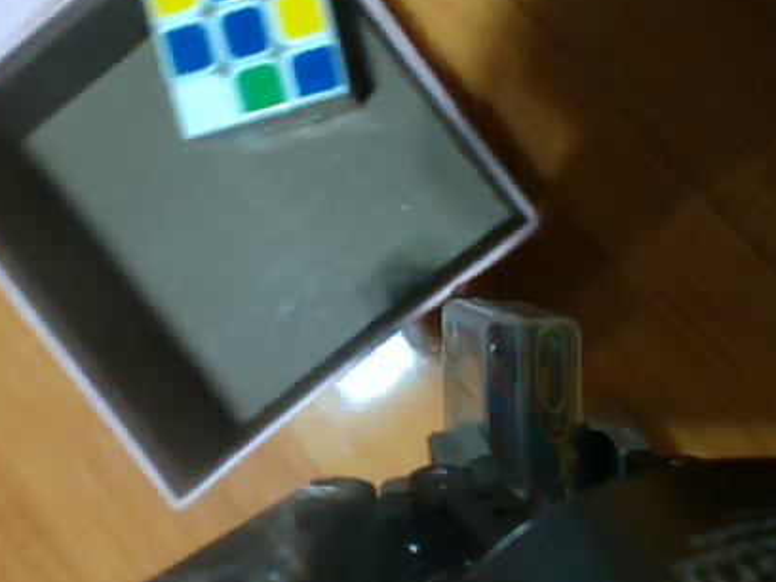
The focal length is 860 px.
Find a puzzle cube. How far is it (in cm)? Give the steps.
Pixel: (238, 6)
Opposite edges: (161, 54), (332, 9)
Size in pixels = √((332 − 161)² + (54 − 9)²) = 177 px
Physical size ≈ 5.6 cm
Distance from the camera = focal length × physical size / size in pixels = 860 × 5.6 / 177 = 27.2 cm
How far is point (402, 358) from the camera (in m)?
0.336
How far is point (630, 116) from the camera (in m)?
0.325
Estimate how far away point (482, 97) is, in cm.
32.8
